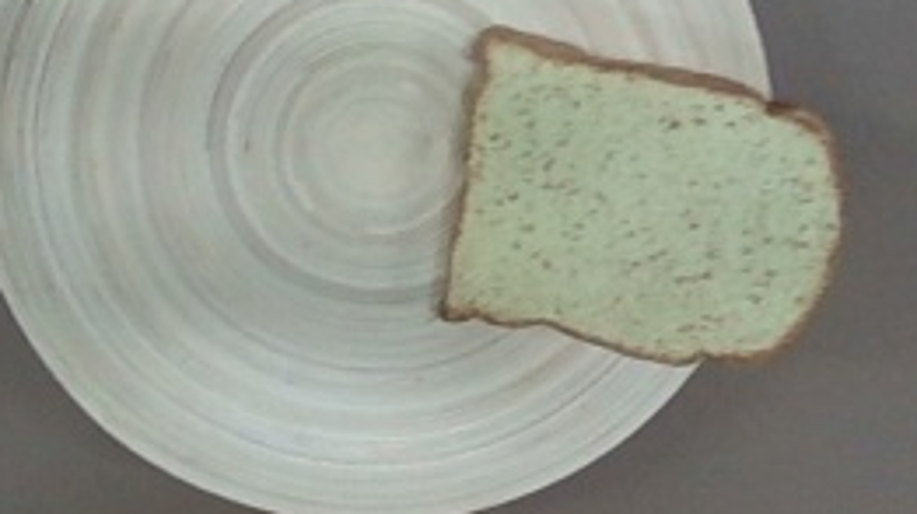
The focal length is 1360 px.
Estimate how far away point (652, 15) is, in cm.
50.6
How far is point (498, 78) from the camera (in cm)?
50.7
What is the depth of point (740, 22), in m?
0.50
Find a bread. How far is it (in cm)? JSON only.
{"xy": [652, 215], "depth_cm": 50.4}
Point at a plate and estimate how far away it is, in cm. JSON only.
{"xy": [232, 33], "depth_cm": 51.5}
